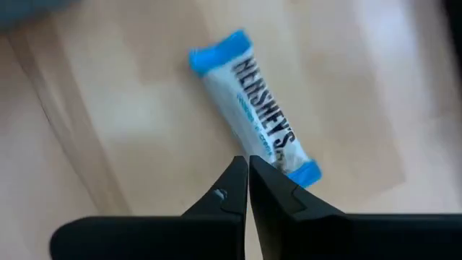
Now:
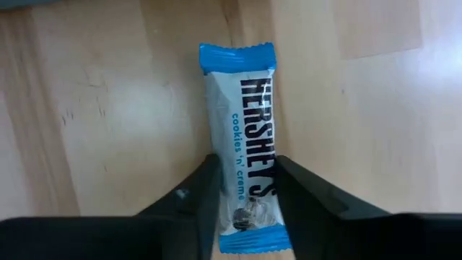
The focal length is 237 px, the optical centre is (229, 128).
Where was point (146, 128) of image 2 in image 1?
out of view
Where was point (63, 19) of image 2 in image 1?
out of view
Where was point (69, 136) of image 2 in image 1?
out of view
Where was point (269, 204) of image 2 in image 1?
moved
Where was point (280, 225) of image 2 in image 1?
moved
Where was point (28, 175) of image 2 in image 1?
out of view
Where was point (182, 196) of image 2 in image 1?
on the gripper
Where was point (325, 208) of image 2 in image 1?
on the gripper
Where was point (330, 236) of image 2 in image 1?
on the gripper
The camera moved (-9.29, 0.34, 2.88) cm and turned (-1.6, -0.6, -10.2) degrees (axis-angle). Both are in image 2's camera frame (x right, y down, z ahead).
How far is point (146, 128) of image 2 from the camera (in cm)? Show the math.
In image 1: out of view, so can't triangulate
Estimated depth ≈ 9.2 cm
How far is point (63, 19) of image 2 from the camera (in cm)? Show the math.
In image 1: out of view, so can't triangulate
Estimated depth ≈ 8.5 cm
